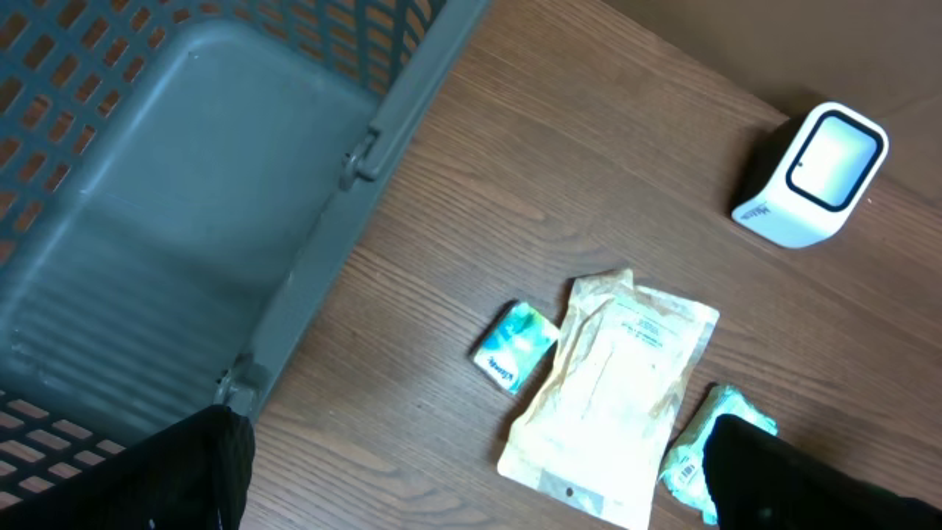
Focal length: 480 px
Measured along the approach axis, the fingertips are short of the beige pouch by 25 cm.
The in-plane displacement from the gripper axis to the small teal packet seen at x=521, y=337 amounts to 4 cm right and 18 cm down.
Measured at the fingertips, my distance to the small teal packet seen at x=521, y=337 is 35 cm.
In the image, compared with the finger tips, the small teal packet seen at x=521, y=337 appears higher.
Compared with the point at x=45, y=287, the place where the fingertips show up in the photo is lower.
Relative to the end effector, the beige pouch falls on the right.
